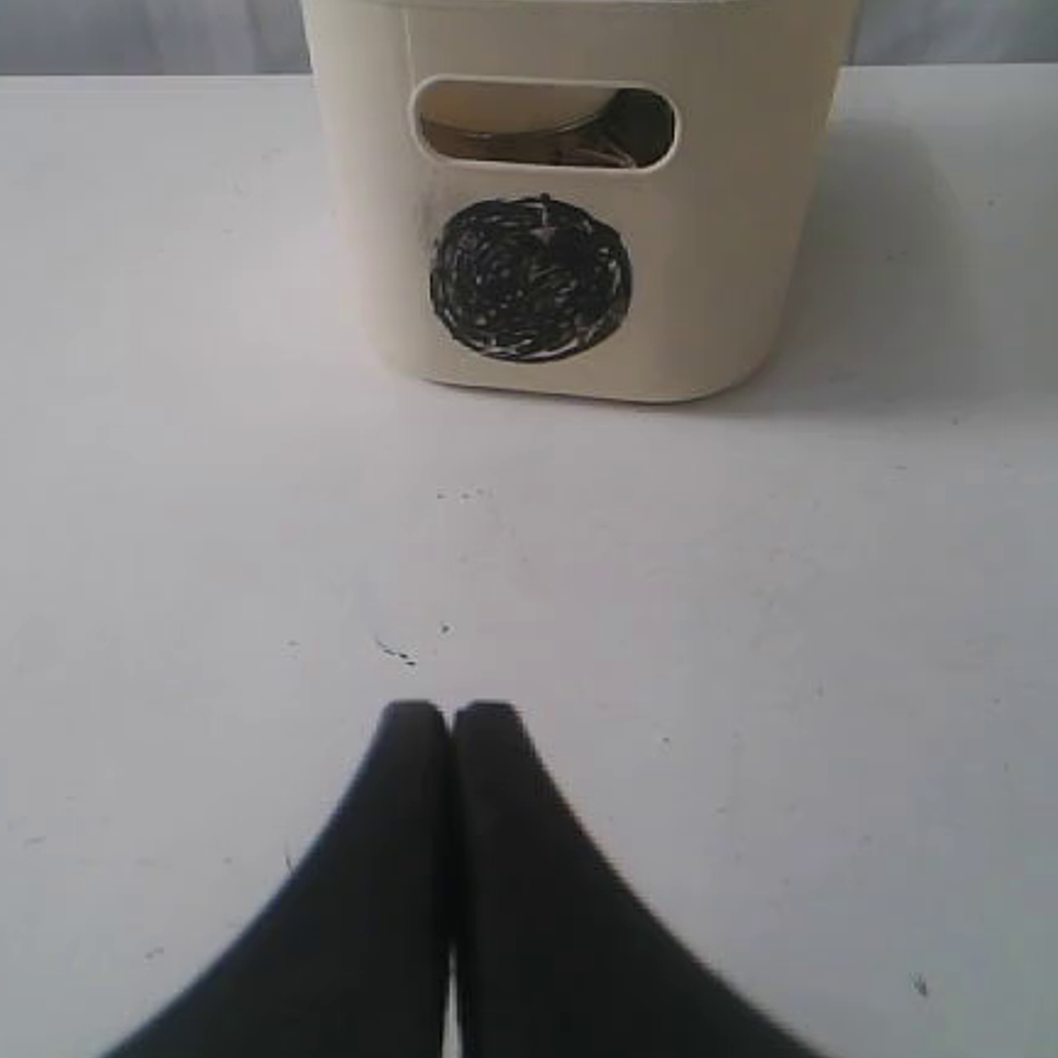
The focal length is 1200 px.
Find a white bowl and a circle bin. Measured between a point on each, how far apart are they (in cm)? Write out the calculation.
White bowl: pixel (499, 108), depth ~ 37.8 cm
Circle bin: pixel (624, 284), depth ~ 38.5 cm
Difference in the image plane ~ 6.7 cm
Depth difference = 38.5 - 37.8 = 0.7 cm
Distance = sqrt(difference in the image plane**2 + depth difference**2) = sqrt(6.7**2 + 0.7**2) = 6.7 cm
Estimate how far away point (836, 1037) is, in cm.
24.7
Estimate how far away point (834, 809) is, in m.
0.289
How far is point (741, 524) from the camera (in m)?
0.372
